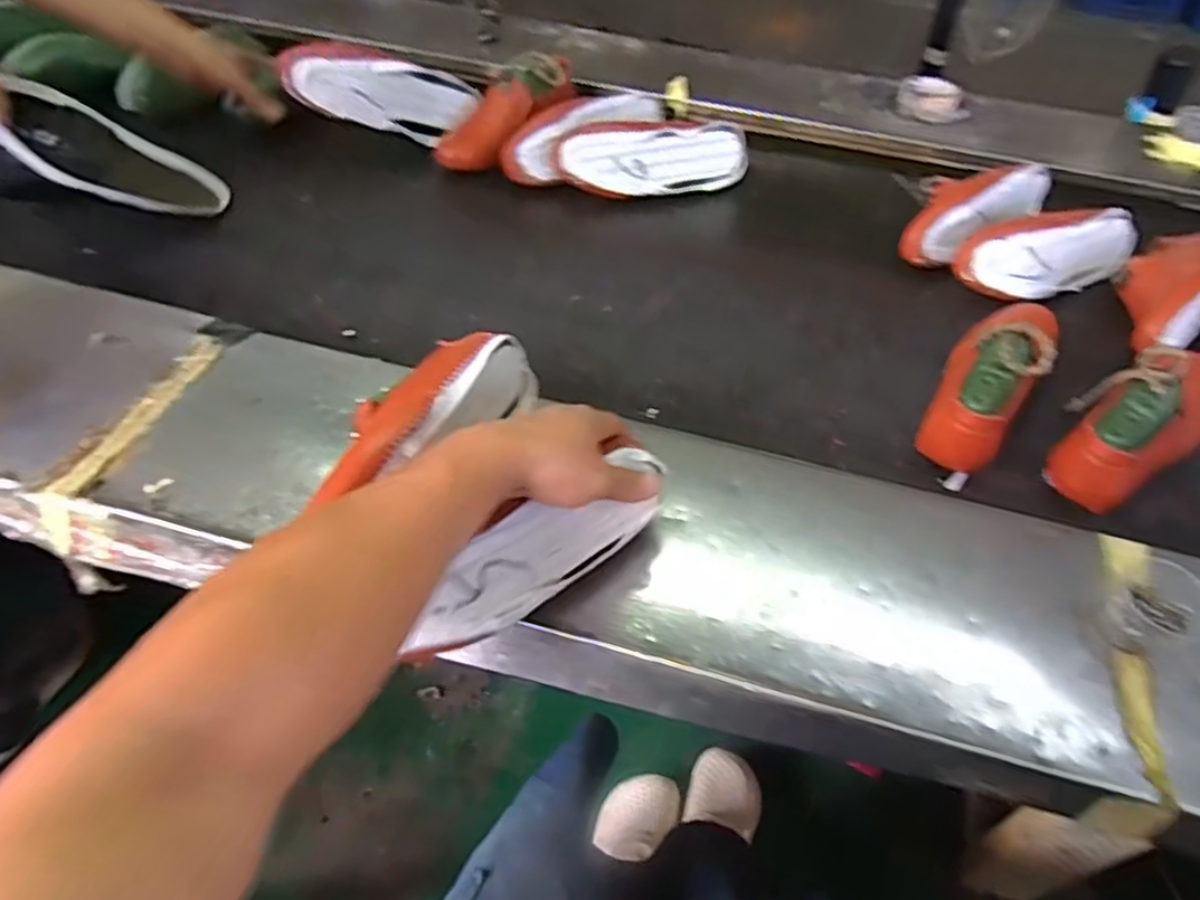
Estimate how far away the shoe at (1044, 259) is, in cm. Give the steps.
Opposite edges: (953, 274), (1137, 230)
Physical span across the line of sight ≈ 22.7 cm
Apparent span = √((1137 − 953)² + (274 − 230)²) = 189 px
Focal length ≈ 710 px
Distance from the camera = focal length × physical span ÷ apparent span = 710 × 22.7 ÷ 189 = 85.3 cm
